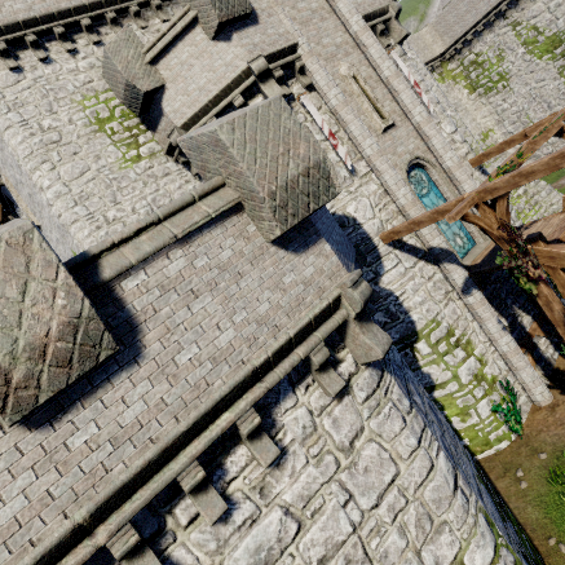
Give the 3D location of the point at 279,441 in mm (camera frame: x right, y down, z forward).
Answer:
(-60, 2357, 6344)

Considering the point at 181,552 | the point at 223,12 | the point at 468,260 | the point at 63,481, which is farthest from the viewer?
the point at 468,260

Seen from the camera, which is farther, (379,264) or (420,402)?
(379,264)

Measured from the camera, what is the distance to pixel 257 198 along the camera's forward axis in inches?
231

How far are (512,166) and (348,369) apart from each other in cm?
684

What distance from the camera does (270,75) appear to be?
12.4 meters

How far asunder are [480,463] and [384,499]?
8.94 metres

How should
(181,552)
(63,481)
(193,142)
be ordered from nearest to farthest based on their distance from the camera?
(63,481), (181,552), (193,142)

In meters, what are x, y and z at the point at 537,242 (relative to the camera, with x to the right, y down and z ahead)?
(6.76, -1.11, 11.51)

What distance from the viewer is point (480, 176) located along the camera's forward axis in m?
16.3

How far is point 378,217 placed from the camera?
13.6 meters

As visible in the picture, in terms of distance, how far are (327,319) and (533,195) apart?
19909 millimetres

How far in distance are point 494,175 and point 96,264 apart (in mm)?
9886

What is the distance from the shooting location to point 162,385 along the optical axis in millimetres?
5262

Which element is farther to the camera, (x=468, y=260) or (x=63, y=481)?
(x=468, y=260)

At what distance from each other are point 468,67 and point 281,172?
122 feet

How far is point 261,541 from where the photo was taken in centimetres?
595

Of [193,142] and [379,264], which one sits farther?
[379,264]

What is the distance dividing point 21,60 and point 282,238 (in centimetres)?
1251

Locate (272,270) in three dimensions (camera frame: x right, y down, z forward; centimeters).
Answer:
(-17, -20, 634)

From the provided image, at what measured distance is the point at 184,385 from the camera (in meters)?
5.38

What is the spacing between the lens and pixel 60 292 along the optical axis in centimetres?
446

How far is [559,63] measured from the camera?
3095cm
